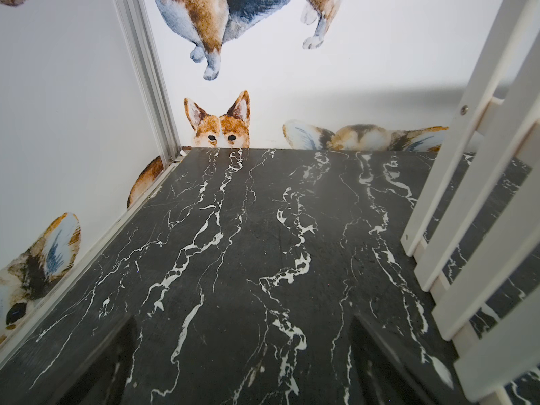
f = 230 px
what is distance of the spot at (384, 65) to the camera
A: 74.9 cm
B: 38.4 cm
B: 38.4 cm
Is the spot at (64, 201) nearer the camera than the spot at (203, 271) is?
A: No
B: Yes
A: No
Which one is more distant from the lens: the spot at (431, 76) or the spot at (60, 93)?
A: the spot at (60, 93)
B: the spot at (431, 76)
B: the spot at (431, 76)
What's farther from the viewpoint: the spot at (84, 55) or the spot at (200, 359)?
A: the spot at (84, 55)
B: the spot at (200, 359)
A: the spot at (84, 55)
